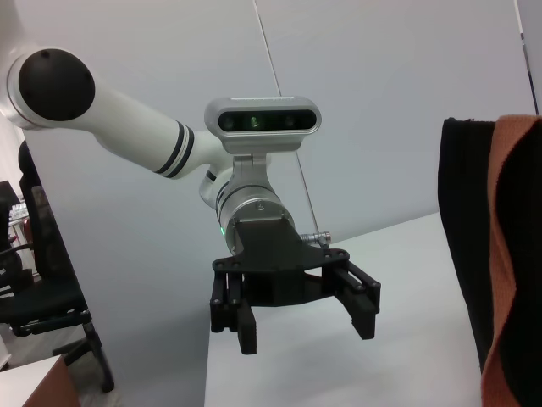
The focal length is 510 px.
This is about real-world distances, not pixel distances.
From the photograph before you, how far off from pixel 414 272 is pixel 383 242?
0.159 metres

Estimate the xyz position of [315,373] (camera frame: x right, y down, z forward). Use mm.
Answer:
(36, 160, 490)

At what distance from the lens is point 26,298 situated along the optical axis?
2.297 metres

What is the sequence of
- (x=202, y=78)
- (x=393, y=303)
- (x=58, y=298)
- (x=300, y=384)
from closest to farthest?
(x=300, y=384) < (x=393, y=303) < (x=202, y=78) < (x=58, y=298)

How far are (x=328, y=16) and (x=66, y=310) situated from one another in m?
1.832

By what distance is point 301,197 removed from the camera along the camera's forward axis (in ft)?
2.803

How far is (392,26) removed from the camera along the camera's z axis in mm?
824

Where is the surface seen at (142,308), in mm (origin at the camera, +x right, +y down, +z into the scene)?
(-225, 173, 863)

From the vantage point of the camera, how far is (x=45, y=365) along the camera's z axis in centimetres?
123.2

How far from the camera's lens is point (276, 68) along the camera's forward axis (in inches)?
32.09

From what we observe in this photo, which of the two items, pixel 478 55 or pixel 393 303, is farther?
pixel 478 55

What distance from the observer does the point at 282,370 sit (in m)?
0.512

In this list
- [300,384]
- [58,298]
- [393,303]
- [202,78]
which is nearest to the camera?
[300,384]

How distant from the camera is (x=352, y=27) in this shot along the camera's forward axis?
2.680ft

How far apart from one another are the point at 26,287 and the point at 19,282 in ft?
0.145

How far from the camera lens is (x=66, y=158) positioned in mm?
816

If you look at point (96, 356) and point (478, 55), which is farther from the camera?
point (96, 356)

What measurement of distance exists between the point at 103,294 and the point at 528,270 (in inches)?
28.76

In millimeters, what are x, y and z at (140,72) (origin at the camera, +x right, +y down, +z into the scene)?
(-211, -204, 796)

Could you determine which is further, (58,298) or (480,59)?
(58,298)

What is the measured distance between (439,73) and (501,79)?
0.106 meters

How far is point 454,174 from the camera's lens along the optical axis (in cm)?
30.7

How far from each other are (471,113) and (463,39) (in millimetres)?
119
